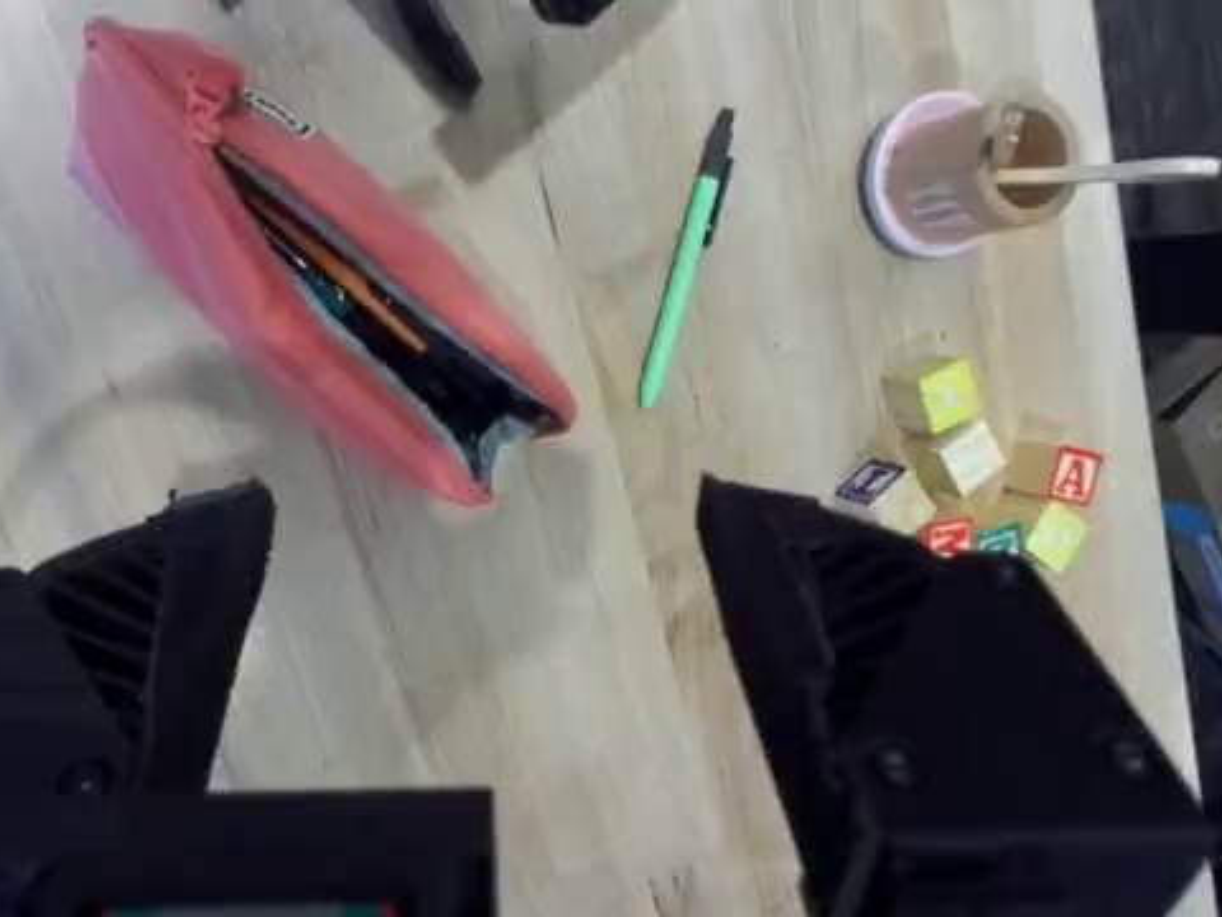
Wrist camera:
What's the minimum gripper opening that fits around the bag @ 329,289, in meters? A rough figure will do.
0.08
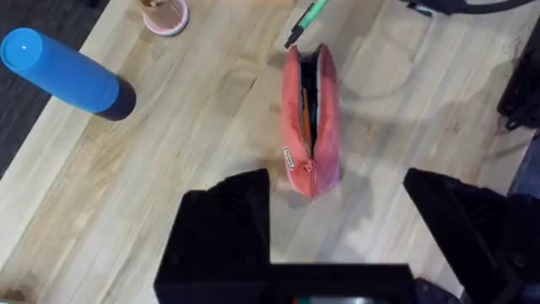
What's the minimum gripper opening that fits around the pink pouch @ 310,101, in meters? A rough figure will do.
0.08
